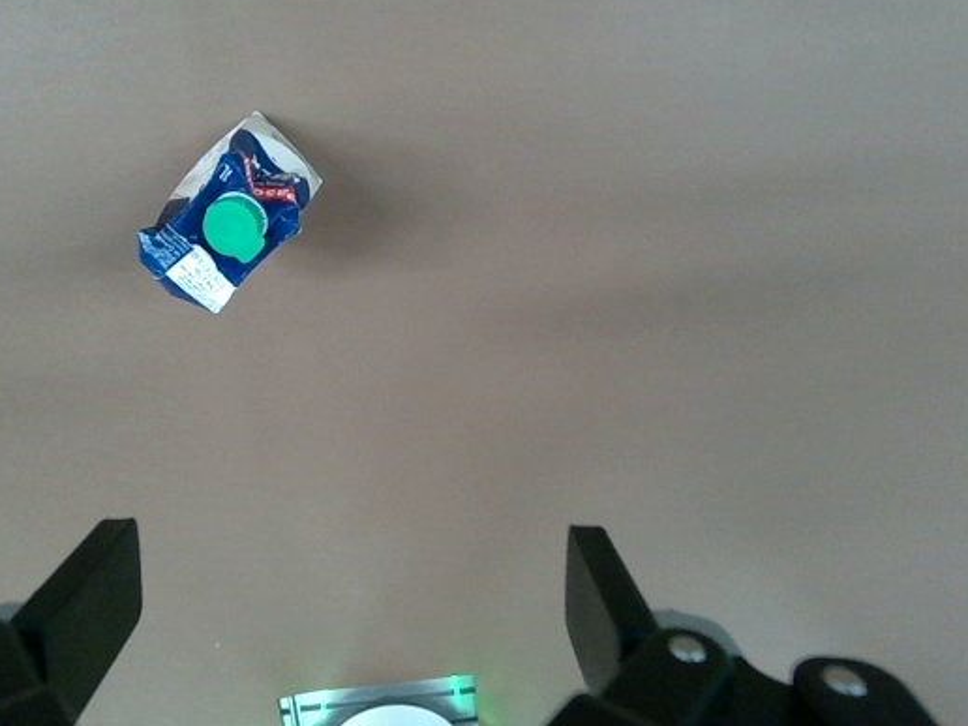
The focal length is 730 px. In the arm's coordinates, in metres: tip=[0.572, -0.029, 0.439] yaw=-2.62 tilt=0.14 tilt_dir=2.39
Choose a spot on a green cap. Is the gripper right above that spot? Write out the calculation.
Green cap: at (235, 220)
Where the gripper would land: (366, 220)
Offset right in the image ≈ -0.068 m
Offset up in the image ≈ 0.034 m
Image right, in the arm's axes = (cos(yaw), sin(yaw)) = (cos(-2.62), sin(-2.62)) = (-0.867, -0.498)
Image up, in the arm's axes = (-sin(yaw), cos(yaw)) = (0.498, -0.867)
Move = offset right × image right + offset up × image up = -0.068 × (-0.867, -0.498) + 0.034 × (0.498, -0.867) = (0.076, 0.004) m
New position = tip + move = (0.572, -0.029) + (0.076, 0.004) = (0.648, -0.025) m
Length of the move = √(0.076² + 0.004²) = 0.076 m
Lined up (within 0.02 m)? 0.076 ≥ 0.02, so no
